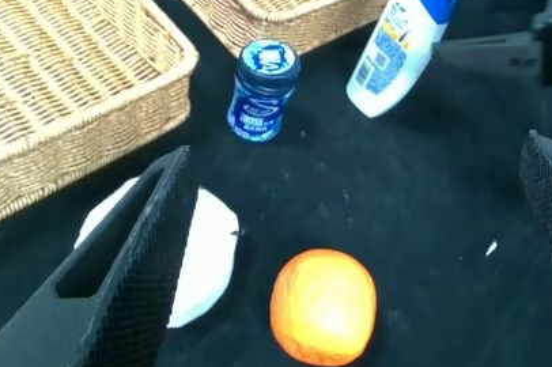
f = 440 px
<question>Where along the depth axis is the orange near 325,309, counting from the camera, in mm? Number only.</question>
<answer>270</answer>
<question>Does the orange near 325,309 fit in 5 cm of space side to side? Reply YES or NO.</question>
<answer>NO.</answer>
